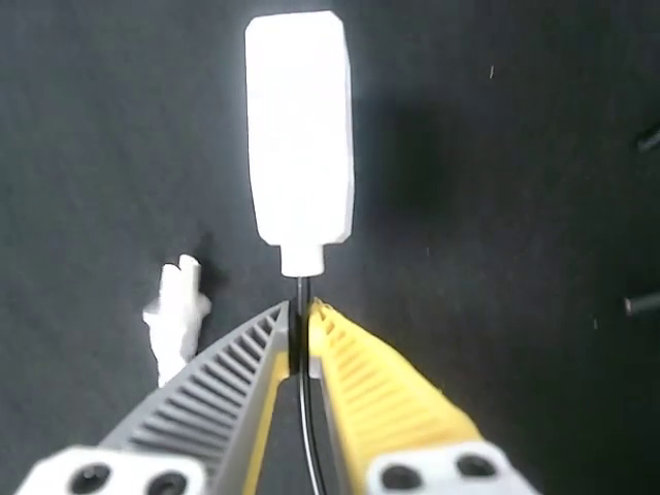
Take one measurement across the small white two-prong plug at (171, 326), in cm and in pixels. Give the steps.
True size ≈ 3.7 cm
Endpoints: (158, 365), (195, 258)
Size in the image = √((195 - 158)² + (365 - 258)²) = 113 px
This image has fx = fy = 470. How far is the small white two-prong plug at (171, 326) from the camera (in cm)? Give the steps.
Distance from the camera = focal length × true size / size in the image = 470 × 3.7 / 113 = 15.4 cm
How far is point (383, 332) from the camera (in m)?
0.16
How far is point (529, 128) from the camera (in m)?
0.14
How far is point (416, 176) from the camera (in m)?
0.15
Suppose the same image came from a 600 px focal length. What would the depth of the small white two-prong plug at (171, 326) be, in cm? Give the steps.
Distance from the camera = focal length × true size / size in the image = 600 × 3.7 / 113 = 19.6 cm
